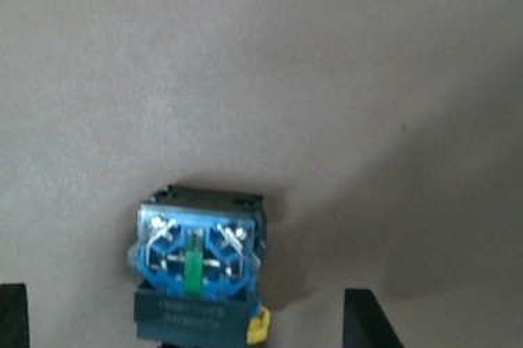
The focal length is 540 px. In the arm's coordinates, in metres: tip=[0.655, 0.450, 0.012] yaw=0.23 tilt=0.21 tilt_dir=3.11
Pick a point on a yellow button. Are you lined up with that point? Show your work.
Yellow button: pixel (198, 269)
Where the gripper would land: (190, 298)
Gap right in the image ≈ 0.007 m
Gap up in the image ≈ 0.015 m
Image right, in the arm's axes = (cos(yaw), sin(yaw)) = (cos(0.23), sin(0.23)) = (0.974, 0.228)
Image up, in the arm's axes = (-sin(yaw), cos(yaw)) = (-0.228, 0.974)
Move = gap right × image right + gap up × image up = 0.007 × (0.974, 0.228) + 0.015 × (-0.228, 0.974) = (0.003, 0.016) m
Target = tip + move = (0.655, 0.450) + (0.003, 0.016) = (0.658, 0.466) m
Length of the move = √(0.003² + 0.016²) = 0.016 m
Lined up (within 0.02 m)? 0.016 < 0.02, so yes
